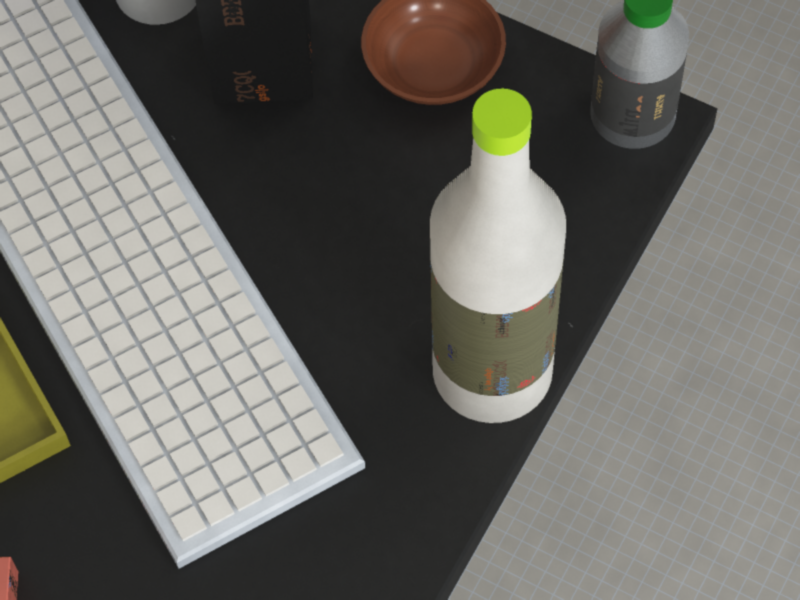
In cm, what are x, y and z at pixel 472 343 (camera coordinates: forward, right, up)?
(125.9, 4.2, -2.5)

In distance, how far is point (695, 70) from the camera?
221.2 centimetres

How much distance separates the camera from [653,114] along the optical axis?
1407 mm

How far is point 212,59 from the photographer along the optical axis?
1417 millimetres

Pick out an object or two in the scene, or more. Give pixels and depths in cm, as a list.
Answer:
- bowl [433,48]: 147.8 cm
- bottle [496,271]: 118.2 cm

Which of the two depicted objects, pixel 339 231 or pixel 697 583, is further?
pixel 697 583

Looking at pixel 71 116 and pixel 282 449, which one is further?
pixel 71 116

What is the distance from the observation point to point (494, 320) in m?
1.226

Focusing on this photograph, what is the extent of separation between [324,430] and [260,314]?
0.093 metres

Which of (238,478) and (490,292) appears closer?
(490,292)

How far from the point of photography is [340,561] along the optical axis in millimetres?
1313

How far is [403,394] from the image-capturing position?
1363mm

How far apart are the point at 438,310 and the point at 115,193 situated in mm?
273

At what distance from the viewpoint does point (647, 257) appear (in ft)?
6.935

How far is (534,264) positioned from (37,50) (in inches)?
17.82

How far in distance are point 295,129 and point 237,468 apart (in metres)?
0.256

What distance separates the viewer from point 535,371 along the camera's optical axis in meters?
1.307

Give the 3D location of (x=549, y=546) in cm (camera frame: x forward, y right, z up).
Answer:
(197.8, 13.7, -22.5)
